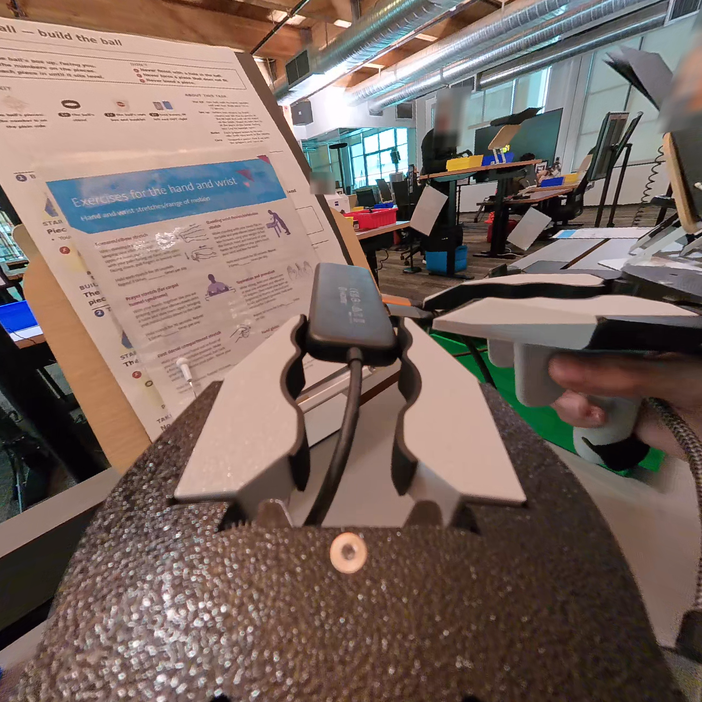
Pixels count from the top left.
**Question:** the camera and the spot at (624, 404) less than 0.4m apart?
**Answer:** Yes.

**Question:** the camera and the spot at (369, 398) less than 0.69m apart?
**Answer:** Yes.

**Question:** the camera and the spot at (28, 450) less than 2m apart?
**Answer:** Yes.

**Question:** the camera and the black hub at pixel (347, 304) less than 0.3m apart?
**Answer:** Yes.

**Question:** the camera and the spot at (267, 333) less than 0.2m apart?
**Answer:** No.

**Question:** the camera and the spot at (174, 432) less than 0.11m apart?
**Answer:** Yes.

